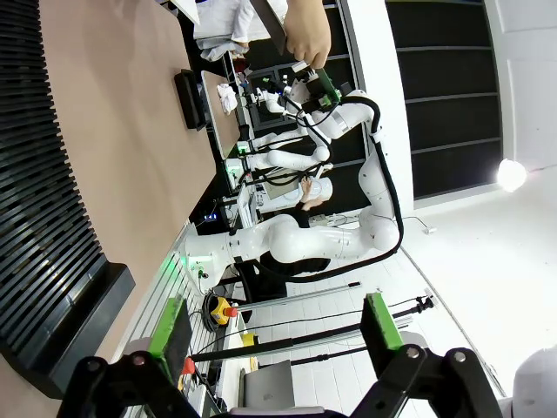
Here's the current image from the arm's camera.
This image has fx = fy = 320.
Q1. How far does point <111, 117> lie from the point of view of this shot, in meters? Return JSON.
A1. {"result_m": 0.430}

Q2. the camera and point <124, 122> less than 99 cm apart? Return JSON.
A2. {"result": true}

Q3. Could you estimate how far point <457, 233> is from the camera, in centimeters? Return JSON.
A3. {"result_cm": 441.8}

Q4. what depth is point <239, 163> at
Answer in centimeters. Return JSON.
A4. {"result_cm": 220.1}

